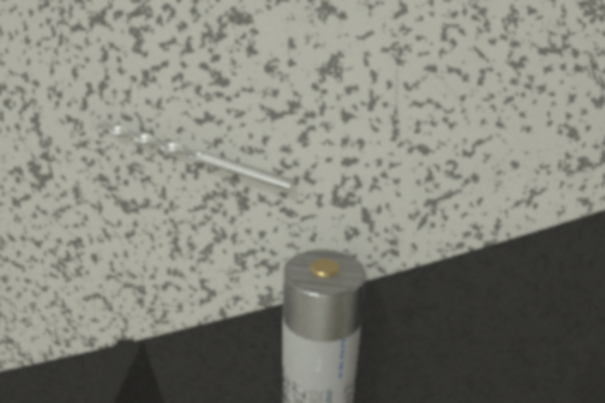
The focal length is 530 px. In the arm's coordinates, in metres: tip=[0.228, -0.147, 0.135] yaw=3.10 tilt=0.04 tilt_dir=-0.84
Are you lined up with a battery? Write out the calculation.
Battery: at (319, 352)
Spot straight below the gripper: (373, 265)
Gap right in the image ~ -0.013 m
Gap up in the image ~ -0.014 m
Image right, in the arm's axes = (cos(yaw), sin(yaw)) = (cos(3.10), sin(3.10)) = (-0.999, 0.042)
Image up, in the arm's axes = (-sin(yaw), cos(yaw)) = (-0.042, -0.999)
Move = gap right * image right + gap up * image up = -0.013 * (-0.999, 0.042) + (-0.014) * (-0.042, -0.999) = (0.014, 0.013) m
Goal = tip + move = (0.228, -0.147) + (0.014, 0.013) = (0.242, -0.134) m
Distance to move = sqrt(0.014**2 + 0.013**2) = 0.019 m
Lined up (within 0.02 m)? 0.019 < 0.02, so yes
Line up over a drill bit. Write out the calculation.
Drill bit: at (203, 156)
Spot straight below the gripper: (373, 265)
Gap right in the image ~ -0.043 m
Gap up in the image ~ 0.032 m
Image right, in the arm's axes = (cos(yaw), sin(yaw)) = (cos(3.10), sin(3.10)) = (-0.999, 0.042)
Image up, in the arm's axes = (-sin(yaw), cos(yaw)) = (-0.042, -0.999)
Move = gap right * image right + gap up * image up = -0.043 * (-0.999, 0.042) + 0.032 * (-0.042, -0.999) = (0.042, -0.034) m
Goal = tip + move = (0.228, -0.147) + (0.042, -0.034) = (0.270, -0.181) m
Distance to move = sqrt(0.042**2 + (-0.034)**2) = 0.054 m
Lined up to begin with (within 0.02 m)? 0.054 >= 0.02, so no
